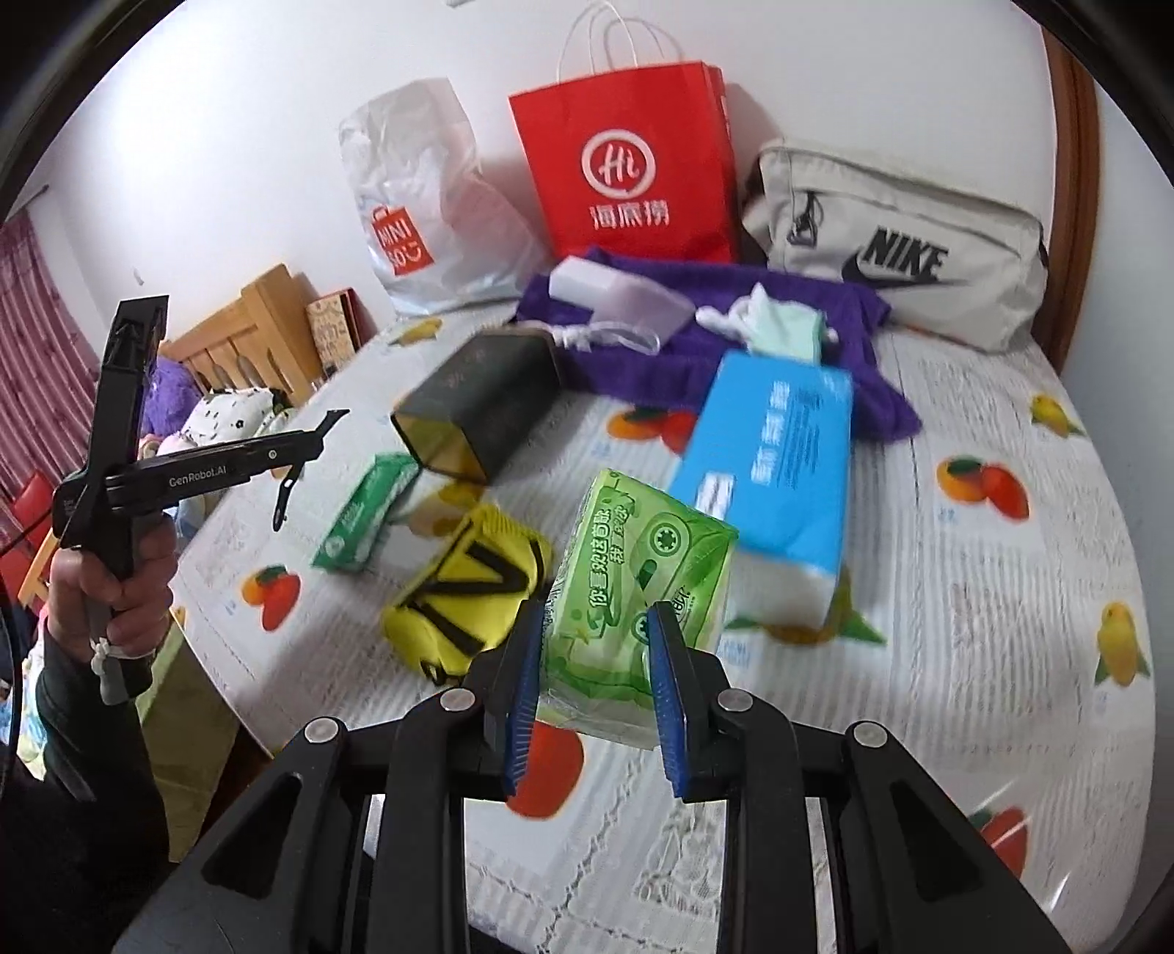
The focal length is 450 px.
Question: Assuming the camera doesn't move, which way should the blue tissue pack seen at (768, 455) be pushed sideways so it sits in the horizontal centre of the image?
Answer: left

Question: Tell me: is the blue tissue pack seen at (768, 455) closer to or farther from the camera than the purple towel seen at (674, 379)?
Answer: closer

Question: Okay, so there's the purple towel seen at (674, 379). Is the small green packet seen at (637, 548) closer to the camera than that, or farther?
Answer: closer

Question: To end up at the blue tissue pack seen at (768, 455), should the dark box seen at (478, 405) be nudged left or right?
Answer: right

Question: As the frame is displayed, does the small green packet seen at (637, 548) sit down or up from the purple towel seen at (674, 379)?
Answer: down

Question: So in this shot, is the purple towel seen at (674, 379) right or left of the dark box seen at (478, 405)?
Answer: right

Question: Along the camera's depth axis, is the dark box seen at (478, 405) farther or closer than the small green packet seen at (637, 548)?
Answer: farther

